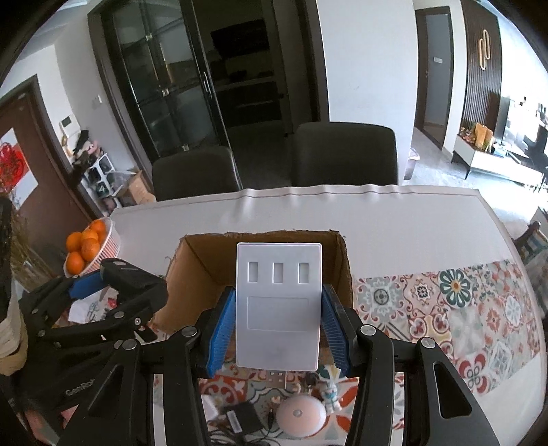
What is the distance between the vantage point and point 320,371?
28.0 cm

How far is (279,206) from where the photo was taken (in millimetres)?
552

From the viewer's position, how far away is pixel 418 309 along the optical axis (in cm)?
31.0

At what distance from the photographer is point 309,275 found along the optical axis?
4.34 inches

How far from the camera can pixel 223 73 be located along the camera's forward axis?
2.417 metres

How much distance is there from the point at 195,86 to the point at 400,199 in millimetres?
1432

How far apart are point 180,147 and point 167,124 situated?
242 millimetres

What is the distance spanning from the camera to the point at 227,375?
0.293 meters

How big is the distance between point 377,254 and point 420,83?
352.7cm

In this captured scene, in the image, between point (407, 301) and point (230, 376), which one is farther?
point (407, 301)

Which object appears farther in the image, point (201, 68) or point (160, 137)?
point (160, 137)

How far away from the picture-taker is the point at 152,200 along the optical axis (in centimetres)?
171.2

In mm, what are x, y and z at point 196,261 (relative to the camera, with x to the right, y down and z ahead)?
(-136, 42, 339)

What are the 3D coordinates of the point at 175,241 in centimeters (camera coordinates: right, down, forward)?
(-27.5, 1.3, 52.8)

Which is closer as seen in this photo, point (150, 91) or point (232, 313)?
point (232, 313)

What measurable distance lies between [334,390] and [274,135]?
9.495ft

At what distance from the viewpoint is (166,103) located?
47.15 inches

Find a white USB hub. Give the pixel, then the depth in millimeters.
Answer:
[279,305], 109 millimeters
